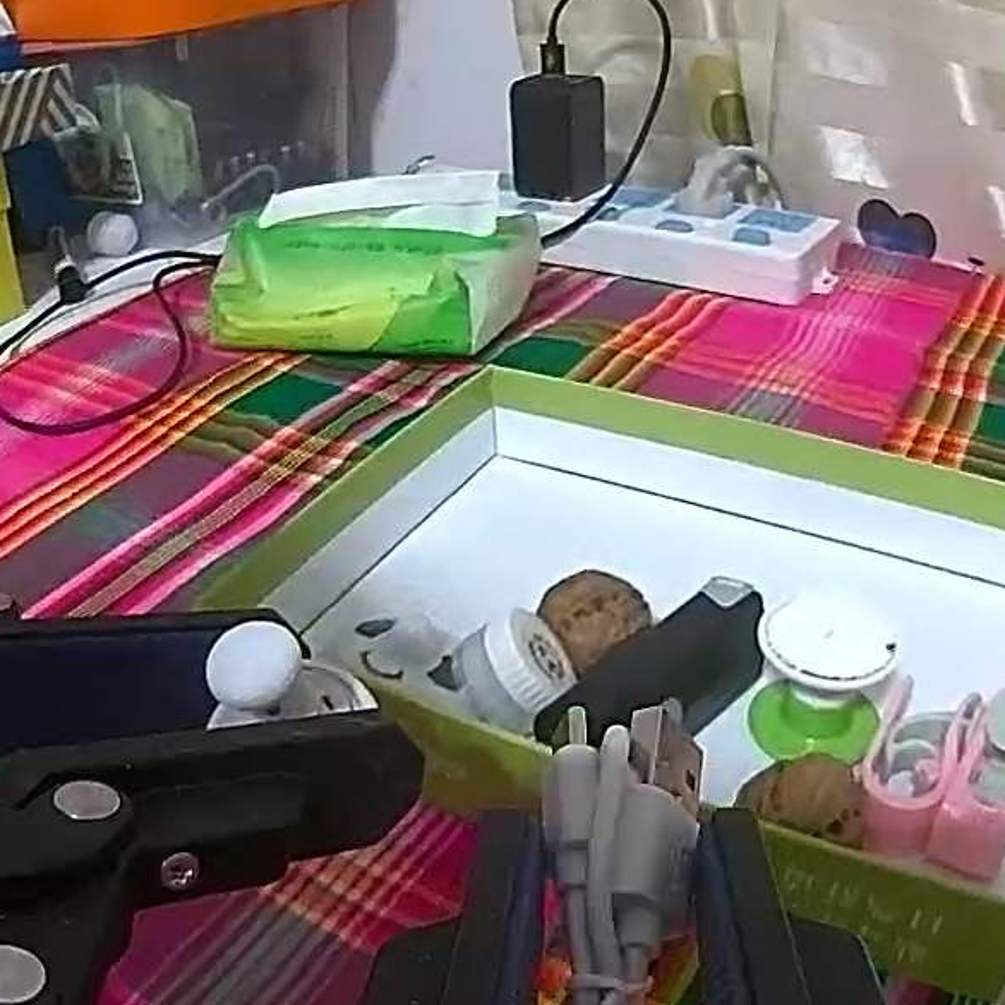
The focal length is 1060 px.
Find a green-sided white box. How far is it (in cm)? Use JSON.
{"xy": [523, 482], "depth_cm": 35.4}
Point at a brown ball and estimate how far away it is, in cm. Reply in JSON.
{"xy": [808, 791], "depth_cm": 21.1}
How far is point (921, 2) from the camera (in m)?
0.459
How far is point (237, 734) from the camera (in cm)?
11.7
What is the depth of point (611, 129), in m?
0.594
